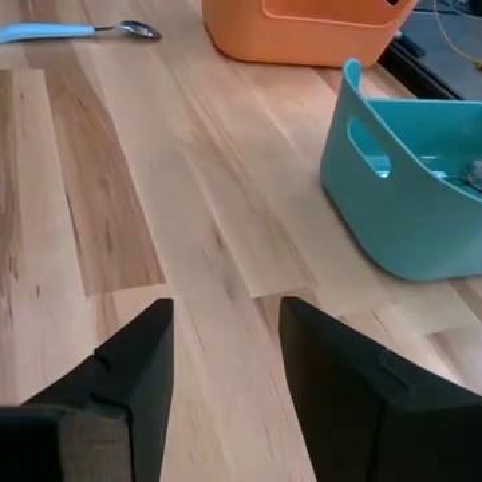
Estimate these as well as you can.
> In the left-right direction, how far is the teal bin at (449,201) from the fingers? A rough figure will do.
Estimate: 12 cm right.
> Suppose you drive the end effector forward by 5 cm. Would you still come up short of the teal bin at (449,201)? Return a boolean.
true
